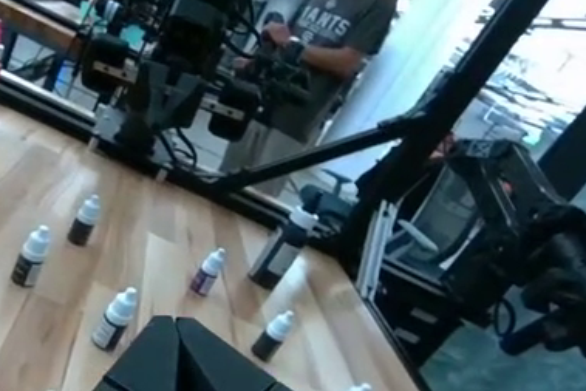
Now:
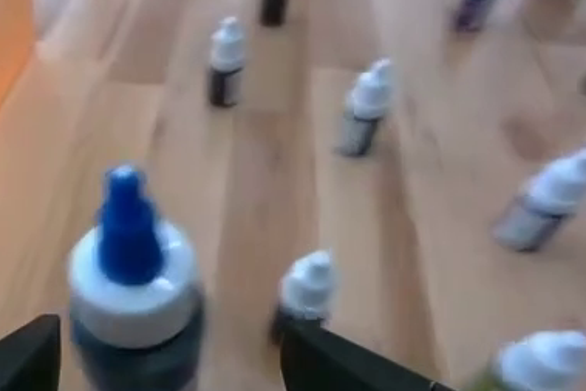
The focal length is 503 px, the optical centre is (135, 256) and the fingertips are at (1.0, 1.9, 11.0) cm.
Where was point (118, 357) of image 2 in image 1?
out of view
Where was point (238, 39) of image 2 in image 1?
[46, 242]
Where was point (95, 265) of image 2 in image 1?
out of view
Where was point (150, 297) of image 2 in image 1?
out of view
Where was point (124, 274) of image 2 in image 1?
out of view
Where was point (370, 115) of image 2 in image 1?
[117, 322]
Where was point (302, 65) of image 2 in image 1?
[87, 277]
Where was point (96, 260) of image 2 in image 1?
out of view
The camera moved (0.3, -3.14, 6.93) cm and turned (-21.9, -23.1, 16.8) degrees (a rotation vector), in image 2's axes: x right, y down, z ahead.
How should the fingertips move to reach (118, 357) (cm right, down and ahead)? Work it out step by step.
Match in image 1: out of view, so can't triangulate
Estimated depth ≈ 11.0 cm
Right of the camera = (x - centre x) * depth / focal length = (118 - 135) * 11.0 / 503 = -0.4 cm
Down from the camera = (y - centre y) * depth / focal length = (357 - 256) * 11.0 / 503 = 2.2 cm
From the fingertips = (right, down, depth) - fingertips = (-0.4, 2.2, 11.0) - (1.0, 1.9, 11.0) = (-1.4, 0.3, 0.0) cm
Between the fingers? yes
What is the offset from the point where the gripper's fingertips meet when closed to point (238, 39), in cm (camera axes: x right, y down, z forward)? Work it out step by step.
Match in image 1: (46, 242)
Lens distortion: small
Corrected for the turn = (46, 242) rotated by (21.9, 23.1, -16.8) degrees = (221, 35)
Shift in x = 221 - 238 = -17 px
Pixels from centre = 221 - 135 = 86 px
Depth = (focal length * move right - pixels from centre * move ahead) / shift = (503 * 0.3 - 86 * 6.93) / (-17) = (150.9 - 595.98) / (-17) = -445.08 / (-17) = 26.2 cm
Right of the camera = (x - centre x) * depth / focal length = (238 - 135) * 26.2 / 503 = 5.4 cm
Down from the camera = (y - centre y) * depth / focal length = (39 - 256) * 26.2 / 503 = -11.3 cm
From the fingertips = (right, down, depth) - fingertips = (5.4, -11.3, 26.2) - (1.0, 1.9, 11.0) = (4.4, -13.2, 15.2) cm
Between the fingers? no
